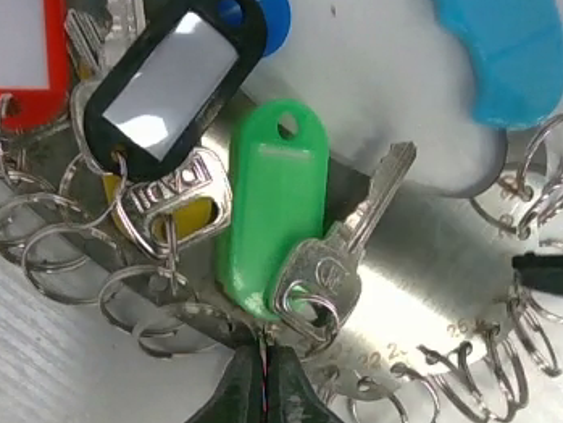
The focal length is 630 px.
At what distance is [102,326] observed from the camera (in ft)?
0.476

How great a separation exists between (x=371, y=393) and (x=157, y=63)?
0.316 feet

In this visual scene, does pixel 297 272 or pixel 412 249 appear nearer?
pixel 297 272

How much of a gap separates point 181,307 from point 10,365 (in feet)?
0.135

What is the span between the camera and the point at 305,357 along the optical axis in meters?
0.150

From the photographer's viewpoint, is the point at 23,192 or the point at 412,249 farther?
the point at 412,249

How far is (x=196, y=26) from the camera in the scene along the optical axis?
134 mm

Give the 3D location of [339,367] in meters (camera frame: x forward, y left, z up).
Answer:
(0.158, -0.015, -0.040)

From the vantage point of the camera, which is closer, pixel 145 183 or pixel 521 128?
pixel 145 183

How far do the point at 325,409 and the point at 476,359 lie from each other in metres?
0.081

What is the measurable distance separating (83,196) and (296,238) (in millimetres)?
48

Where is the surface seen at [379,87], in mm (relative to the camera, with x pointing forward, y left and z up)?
(156, -24, 29)

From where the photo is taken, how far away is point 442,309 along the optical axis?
164mm

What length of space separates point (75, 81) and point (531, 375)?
140 millimetres

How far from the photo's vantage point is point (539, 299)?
17.0 cm

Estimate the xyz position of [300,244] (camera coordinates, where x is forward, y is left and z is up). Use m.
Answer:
(0.140, -0.004, -0.008)

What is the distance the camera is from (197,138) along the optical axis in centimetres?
13.4

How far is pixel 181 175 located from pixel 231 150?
14mm

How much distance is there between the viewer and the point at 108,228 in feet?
0.458

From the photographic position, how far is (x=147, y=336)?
0.147m

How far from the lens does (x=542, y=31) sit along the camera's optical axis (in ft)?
0.507
